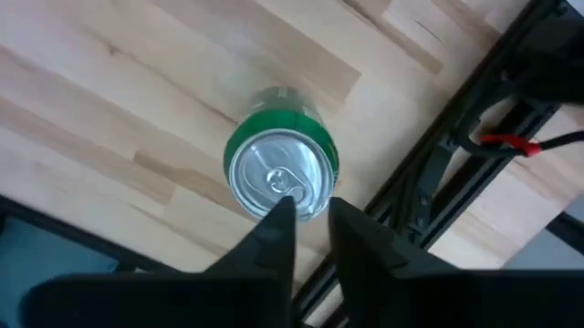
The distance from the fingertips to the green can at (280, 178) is 1.8 inches.
